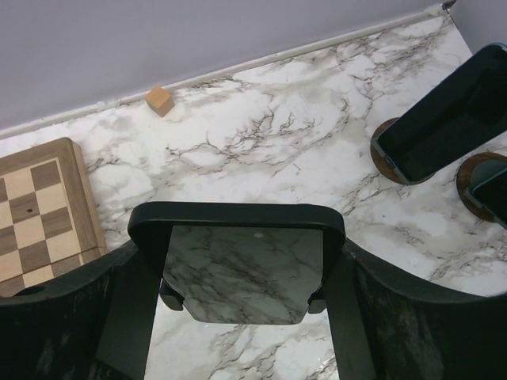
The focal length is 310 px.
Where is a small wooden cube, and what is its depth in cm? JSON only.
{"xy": [160, 100], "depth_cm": 39.1}
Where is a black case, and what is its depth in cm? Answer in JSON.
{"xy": [242, 269], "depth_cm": 12.1}
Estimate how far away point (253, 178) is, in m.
0.397
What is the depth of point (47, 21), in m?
0.290
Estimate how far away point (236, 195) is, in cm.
39.1
